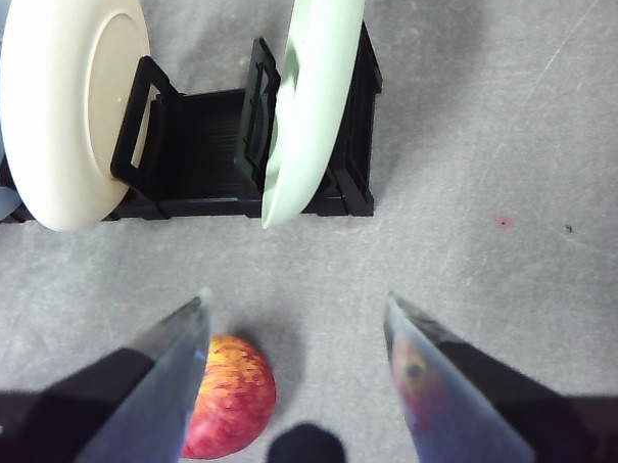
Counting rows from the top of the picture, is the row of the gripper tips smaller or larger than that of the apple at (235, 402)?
Smaller
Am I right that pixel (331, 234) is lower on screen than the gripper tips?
No
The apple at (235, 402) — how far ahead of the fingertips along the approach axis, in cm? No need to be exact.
Around 9 cm
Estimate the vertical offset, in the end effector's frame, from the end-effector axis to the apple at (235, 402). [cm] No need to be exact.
Down 12 cm
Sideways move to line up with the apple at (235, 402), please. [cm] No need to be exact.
Left 4 cm
